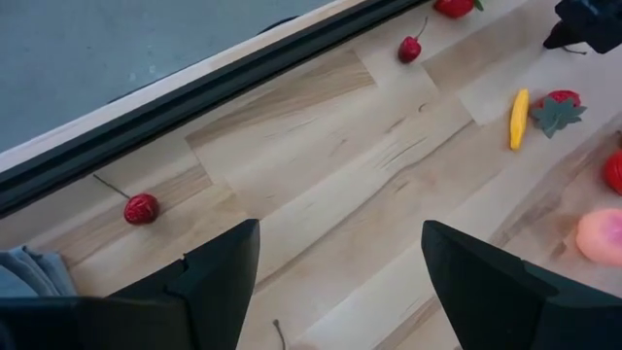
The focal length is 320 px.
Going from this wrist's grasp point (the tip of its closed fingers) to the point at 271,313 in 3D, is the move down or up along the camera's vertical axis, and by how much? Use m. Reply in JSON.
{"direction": "down", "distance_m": 0.082}

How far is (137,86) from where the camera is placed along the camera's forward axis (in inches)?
42.73

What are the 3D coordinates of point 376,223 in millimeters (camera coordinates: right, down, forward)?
(53, 38, 265)

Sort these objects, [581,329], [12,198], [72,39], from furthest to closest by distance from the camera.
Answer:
[72,39] → [12,198] → [581,329]

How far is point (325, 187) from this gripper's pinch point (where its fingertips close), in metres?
0.15

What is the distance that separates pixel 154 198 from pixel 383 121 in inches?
7.86

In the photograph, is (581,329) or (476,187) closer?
(581,329)

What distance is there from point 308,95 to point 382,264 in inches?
6.18

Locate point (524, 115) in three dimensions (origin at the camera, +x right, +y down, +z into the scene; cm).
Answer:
(21.1, -6.3, 31.2)

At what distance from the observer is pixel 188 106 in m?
0.24

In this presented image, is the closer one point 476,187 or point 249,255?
point 249,255

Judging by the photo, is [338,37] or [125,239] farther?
[338,37]

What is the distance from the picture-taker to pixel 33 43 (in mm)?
1054

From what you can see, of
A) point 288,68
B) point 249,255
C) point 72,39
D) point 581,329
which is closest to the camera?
point 581,329

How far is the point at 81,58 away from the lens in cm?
107.2

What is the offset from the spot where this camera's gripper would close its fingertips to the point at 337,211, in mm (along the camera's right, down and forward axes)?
(10, 9, 151)

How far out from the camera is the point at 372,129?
283 mm

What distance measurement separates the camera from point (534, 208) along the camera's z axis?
30.2cm

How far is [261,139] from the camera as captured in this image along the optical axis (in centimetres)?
26.0

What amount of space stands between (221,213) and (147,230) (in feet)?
0.17

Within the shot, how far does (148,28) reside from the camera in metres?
1.14

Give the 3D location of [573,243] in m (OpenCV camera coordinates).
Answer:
(0.253, 0.064, 0.303)

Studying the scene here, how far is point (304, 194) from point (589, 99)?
0.34 meters

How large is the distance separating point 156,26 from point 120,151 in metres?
1.15

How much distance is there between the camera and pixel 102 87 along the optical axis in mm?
1065

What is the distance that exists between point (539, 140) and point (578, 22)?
11.1cm

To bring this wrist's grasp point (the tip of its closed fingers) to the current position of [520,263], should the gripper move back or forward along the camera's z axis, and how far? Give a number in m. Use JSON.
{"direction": "back", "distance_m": 0.037}
